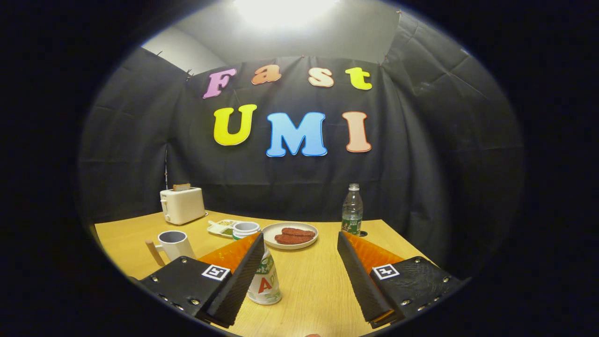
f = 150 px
the point at (x=214, y=230) observed depth	48.4 centimeters.
the round white plate located at (x=290, y=235) or the small white bottle located at (x=265, y=276) farther away	The round white plate.
the white toaster located at (x=182, y=205) depth value	52.5 centimeters.
the round white plate located at (x=290, y=235)–the wooden table located at (x=309, y=281) distance	24.4 centimeters.
greater camera distance (the small white tray located at (x=222, y=227), the wooden table located at (x=309, y=281))	The small white tray.
